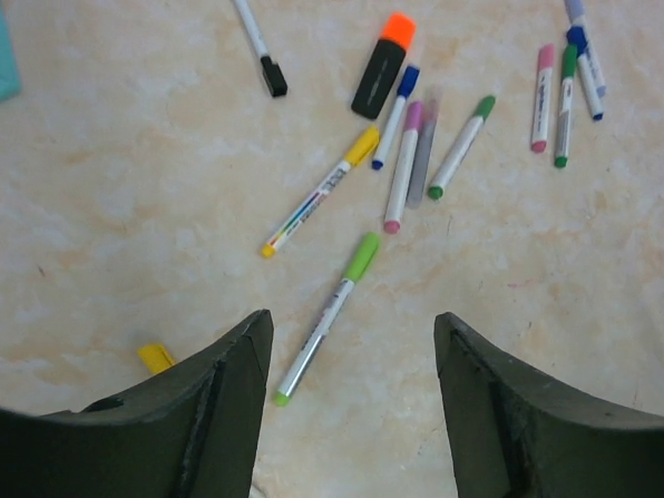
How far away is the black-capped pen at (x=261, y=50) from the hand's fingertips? Around 28.8 centimetres
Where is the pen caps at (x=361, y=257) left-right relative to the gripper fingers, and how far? 0.5 centimetres to the right
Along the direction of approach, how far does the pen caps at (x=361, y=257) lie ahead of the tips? Around 13.4 centimetres
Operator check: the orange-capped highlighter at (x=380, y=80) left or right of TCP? Right
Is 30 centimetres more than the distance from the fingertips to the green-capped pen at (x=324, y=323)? Yep
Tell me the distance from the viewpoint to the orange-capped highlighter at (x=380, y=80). Around 36.3 centimetres
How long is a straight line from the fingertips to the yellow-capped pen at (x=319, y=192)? Around 19.8 centimetres
